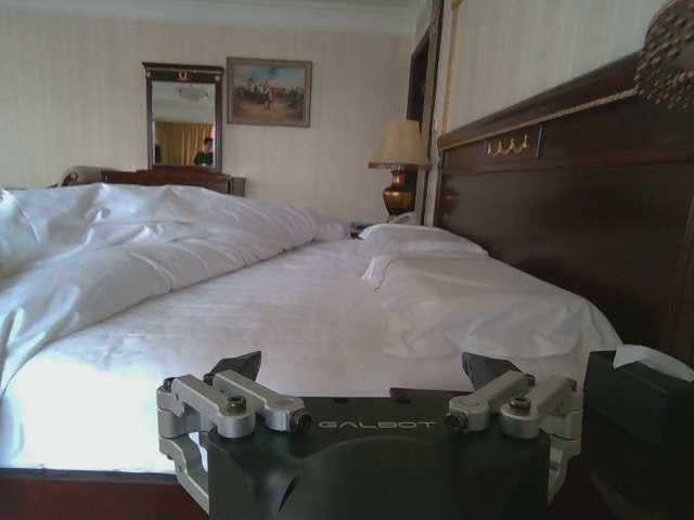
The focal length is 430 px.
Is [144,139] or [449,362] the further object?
[144,139]

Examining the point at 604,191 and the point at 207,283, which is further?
the point at 207,283

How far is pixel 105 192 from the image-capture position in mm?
1117

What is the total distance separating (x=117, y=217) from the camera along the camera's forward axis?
42.98 inches

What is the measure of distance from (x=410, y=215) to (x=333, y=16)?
2.306m

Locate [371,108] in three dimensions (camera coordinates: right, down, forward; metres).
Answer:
(0.279, -1.450, 3.965)

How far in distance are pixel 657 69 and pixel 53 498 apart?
1011 millimetres

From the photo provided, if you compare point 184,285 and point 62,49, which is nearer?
point 184,285

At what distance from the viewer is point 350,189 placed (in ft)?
13.462

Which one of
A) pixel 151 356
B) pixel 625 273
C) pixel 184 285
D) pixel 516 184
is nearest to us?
pixel 151 356

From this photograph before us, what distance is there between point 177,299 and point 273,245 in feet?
1.993

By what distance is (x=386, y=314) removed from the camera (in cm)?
101.8

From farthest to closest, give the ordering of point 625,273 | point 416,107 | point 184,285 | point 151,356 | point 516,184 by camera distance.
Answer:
1. point 416,107
2. point 516,184
3. point 184,285
4. point 625,273
5. point 151,356

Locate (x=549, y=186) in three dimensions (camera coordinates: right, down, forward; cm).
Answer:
(58.7, -21.8, 119.6)

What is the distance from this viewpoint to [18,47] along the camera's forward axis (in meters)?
3.848

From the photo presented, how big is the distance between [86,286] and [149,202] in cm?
39.4

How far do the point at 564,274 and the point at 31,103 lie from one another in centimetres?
473.9

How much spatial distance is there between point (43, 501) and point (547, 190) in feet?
4.416

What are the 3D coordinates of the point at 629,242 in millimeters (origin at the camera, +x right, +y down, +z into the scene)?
(590, -44, 864)

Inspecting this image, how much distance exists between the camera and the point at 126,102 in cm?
394.2

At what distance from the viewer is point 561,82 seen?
1.218 meters

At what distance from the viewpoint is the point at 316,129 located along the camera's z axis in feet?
13.129

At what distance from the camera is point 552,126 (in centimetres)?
118.4
